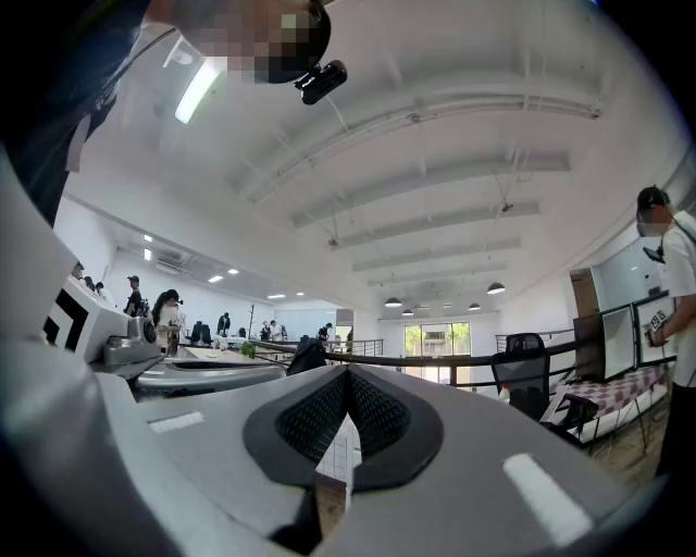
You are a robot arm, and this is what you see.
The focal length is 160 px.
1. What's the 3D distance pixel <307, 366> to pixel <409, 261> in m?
4.05
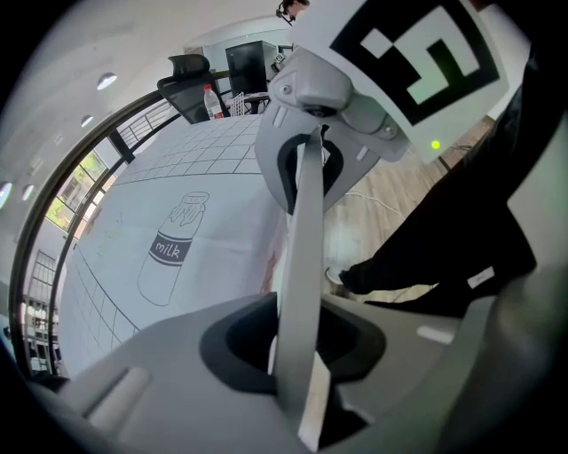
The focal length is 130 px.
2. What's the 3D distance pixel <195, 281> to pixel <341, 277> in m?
0.86
